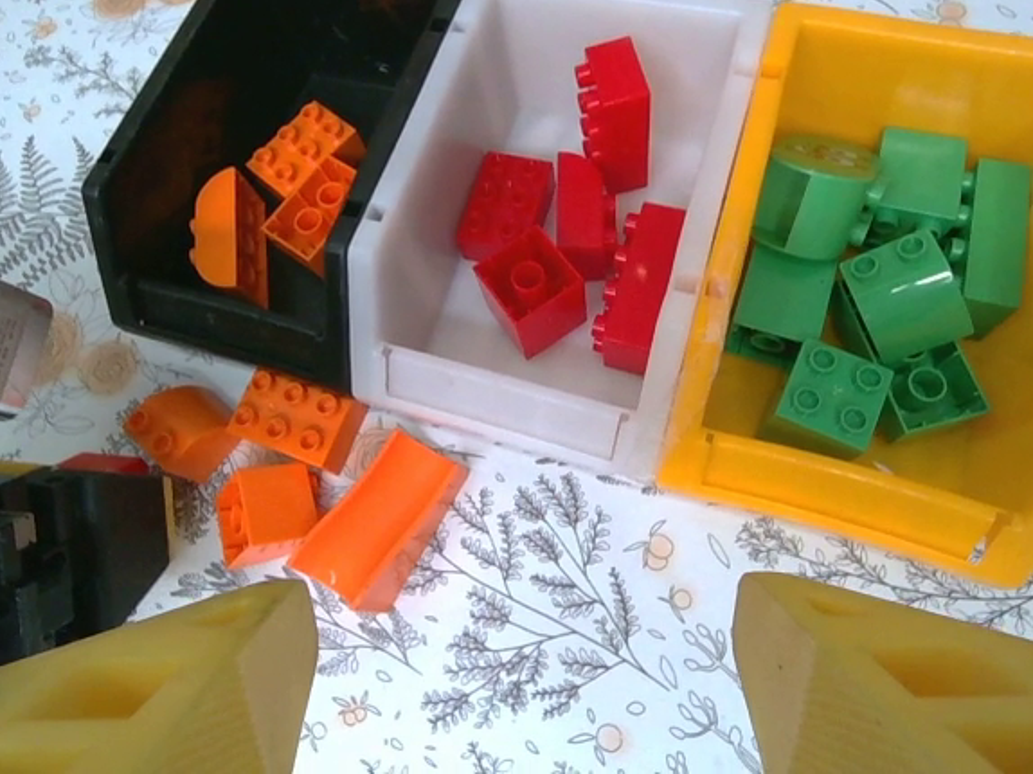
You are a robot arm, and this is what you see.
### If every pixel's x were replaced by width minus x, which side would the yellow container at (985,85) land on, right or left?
left

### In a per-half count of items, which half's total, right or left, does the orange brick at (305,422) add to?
left

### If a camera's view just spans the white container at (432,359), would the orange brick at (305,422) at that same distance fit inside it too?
yes

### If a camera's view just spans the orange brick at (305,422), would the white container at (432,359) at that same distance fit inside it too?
no

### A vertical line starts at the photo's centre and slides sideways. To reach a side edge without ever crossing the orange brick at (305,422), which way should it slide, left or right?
right

